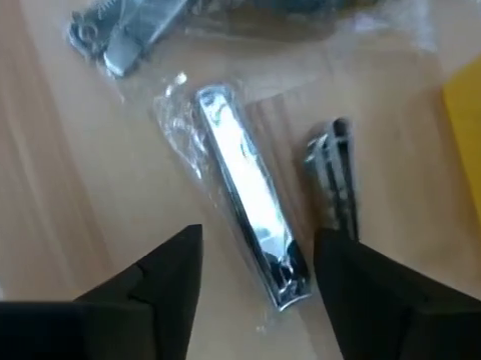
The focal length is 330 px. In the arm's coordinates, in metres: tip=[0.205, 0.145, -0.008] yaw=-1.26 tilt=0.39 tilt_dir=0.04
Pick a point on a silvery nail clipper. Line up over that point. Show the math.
Silvery nail clipper: pixel (246, 189)
Going straight down, the gripper lands at: (258, 235)
Offset right in the picture: about -0.005 m
Offset up in the picture: about 0.015 m
Picture right, in the arm's axes = (cos(yaw), sin(yaw)) = (cos(-1.26), sin(-1.26)) = (0.306, -0.952)
Picture up, in the arm's axes = (-sin(yaw), cos(yaw)) = (0.952, 0.306)
Move = offset right * picture right + offset up * picture up = -0.005 * (0.306, -0.952) + 0.015 * (0.952, 0.306) = (0.013, 0.009) m
New position = tip + move = (0.205, 0.145) + (0.013, 0.009) = (0.218, 0.154) m
Length of the move = sqrt(0.013^2 + 0.009^2) = 0.016 m
Lined up to begin with (within 0.02 m)? 0.016 < 0.02, so yes
